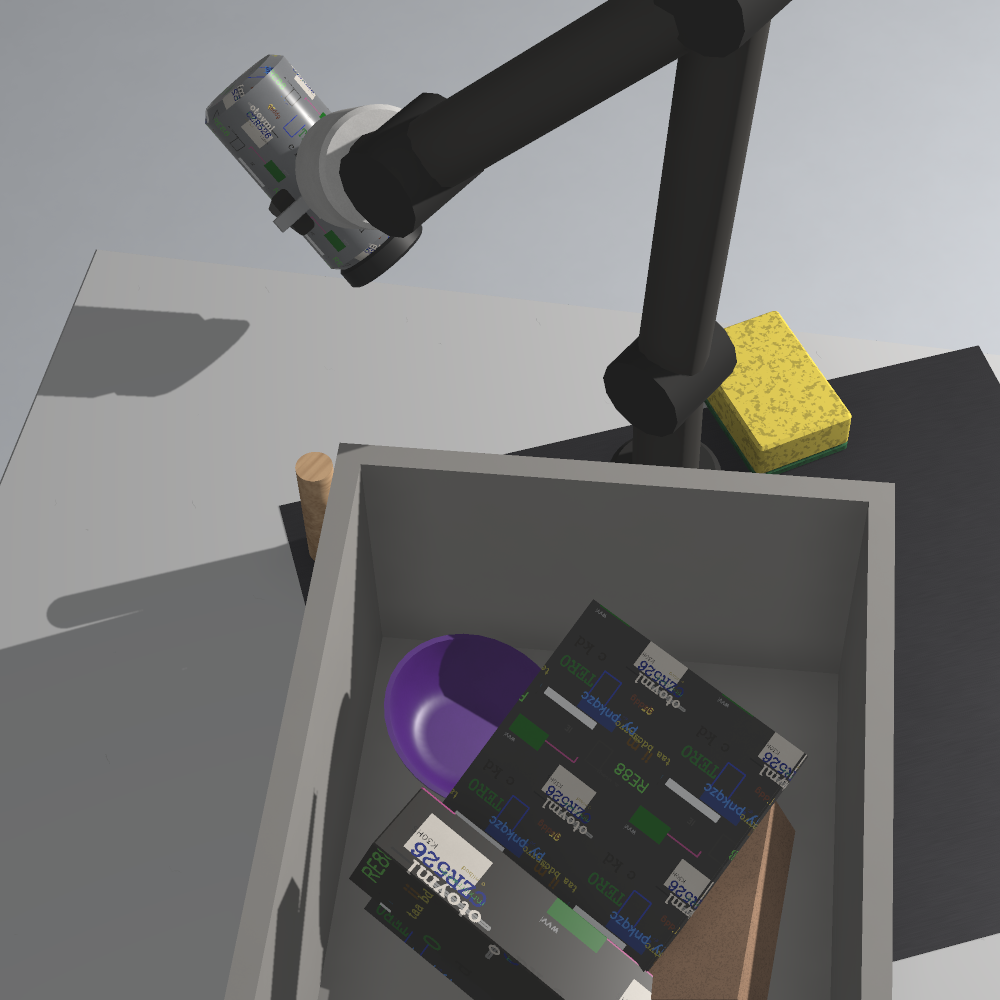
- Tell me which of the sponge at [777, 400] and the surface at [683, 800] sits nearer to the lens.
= surface at [683, 800]
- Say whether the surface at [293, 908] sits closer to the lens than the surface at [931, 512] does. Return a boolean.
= true
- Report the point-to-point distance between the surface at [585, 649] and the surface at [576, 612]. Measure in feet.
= 0.6
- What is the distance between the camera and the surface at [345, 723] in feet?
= 3.9
